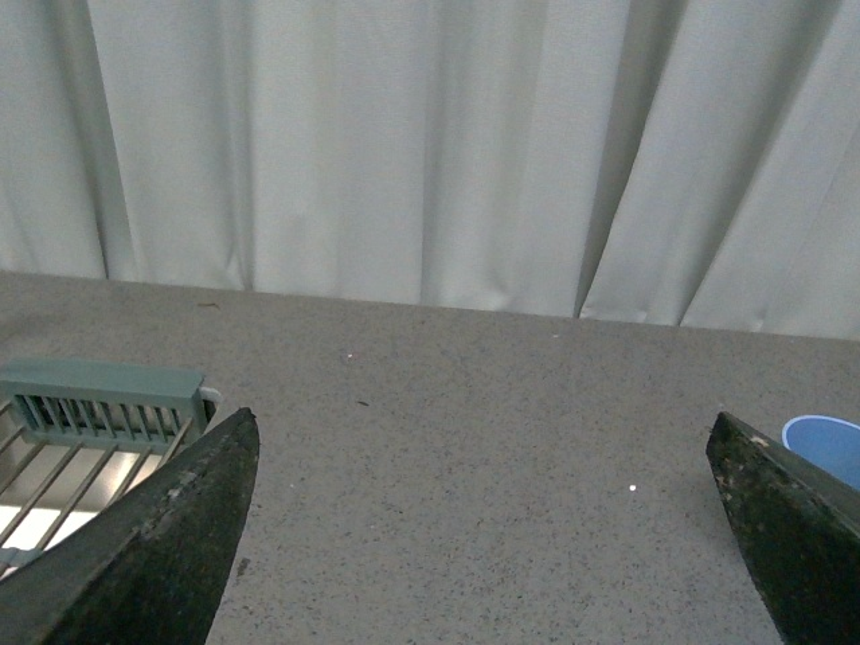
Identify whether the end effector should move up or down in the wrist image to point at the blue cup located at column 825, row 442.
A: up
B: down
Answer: B
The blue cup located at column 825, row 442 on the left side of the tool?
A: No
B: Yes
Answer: A
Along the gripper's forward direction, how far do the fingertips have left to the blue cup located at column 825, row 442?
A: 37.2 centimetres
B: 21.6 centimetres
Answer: B
